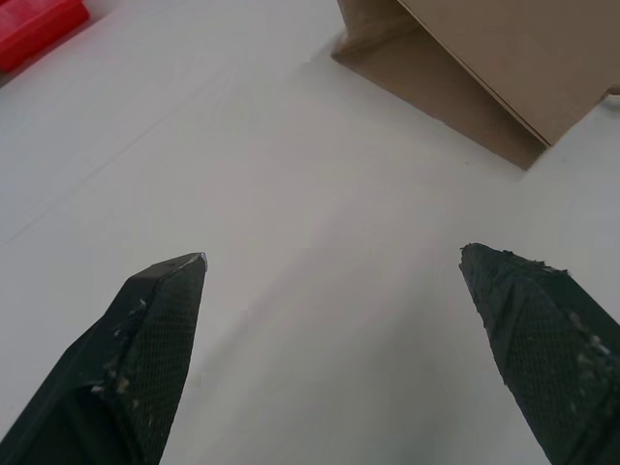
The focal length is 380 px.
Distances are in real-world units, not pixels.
<question>How far are point column 502, row 295 and point column 133, row 357 from each other?</question>
<answer>7.3 centimetres</answer>
<question>Tell me if point column 534, row 107 is beyond 40 centimetres from the camera.</question>
<answer>No</answer>
<question>Which one is farther, camera-wise: point column 502, row 295 or point column 133, row 357?</question>
<answer>Point column 502, row 295</answer>
<question>Work out how far point column 551, row 158 is from the camera's viewpoint.</question>
<answer>18.9 centimetres</answer>
<question>Which sits closer to the camera, point column 20, row 26 or point column 164, row 148, in this frame?</question>
<answer>Point column 164, row 148</answer>
<question>What's the camera's distance to point column 410, row 147?</question>
<answer>21.3 centimetres</answer>
<question>What's the 3D distance point column 534, row 107 to point column 551, row 158?</question>
<answer>2.7 centimetres</answer>
<question>What's the 3D distance point column 20, row 26 to point column 164, row 148?</question>
<answer>19.3 centimetres</answer>
